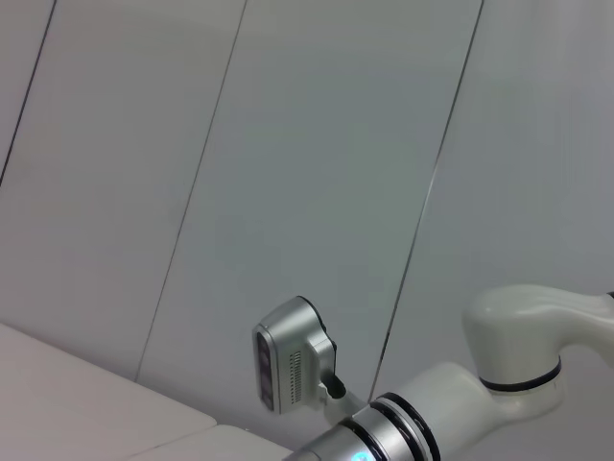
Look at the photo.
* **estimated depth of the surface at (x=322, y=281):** 88.8 centimetres
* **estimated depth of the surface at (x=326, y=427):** 86.1 centimetres
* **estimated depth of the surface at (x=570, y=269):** 79.2 centimetres
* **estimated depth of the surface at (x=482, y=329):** 42.2 centimetres
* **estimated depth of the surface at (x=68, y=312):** 101.0 centimetres
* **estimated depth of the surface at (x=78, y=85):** 105.3 centimetres
